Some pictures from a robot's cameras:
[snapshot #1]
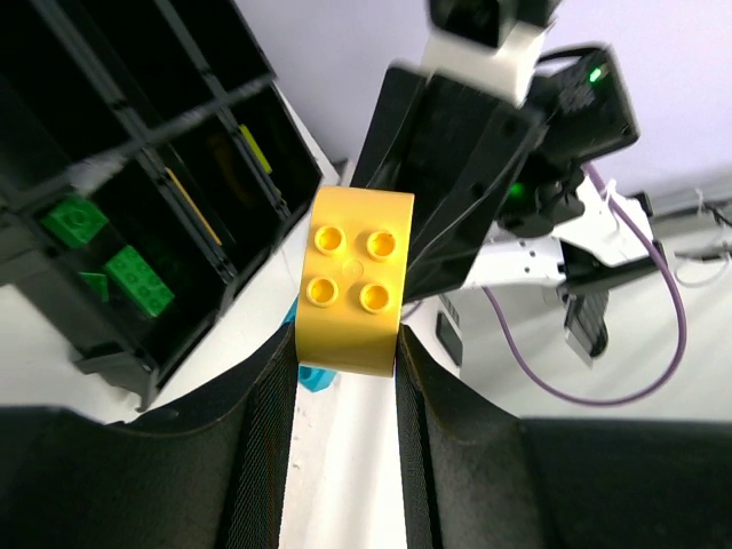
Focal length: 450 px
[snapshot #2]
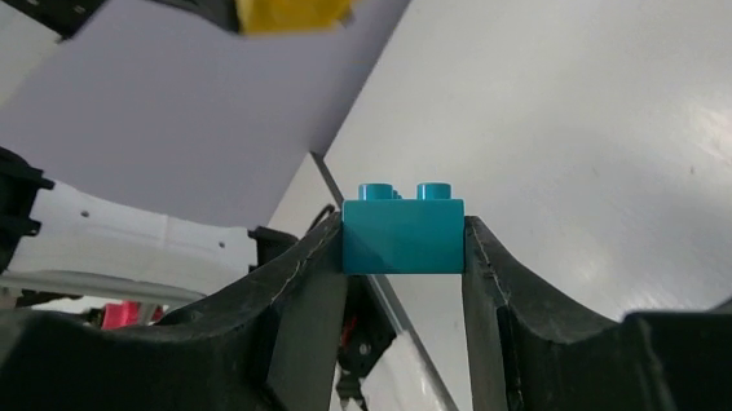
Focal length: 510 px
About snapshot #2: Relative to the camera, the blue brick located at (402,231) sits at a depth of 131 mm.
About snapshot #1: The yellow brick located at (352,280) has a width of 30 mm.
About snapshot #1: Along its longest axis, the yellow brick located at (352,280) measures 57 mm.
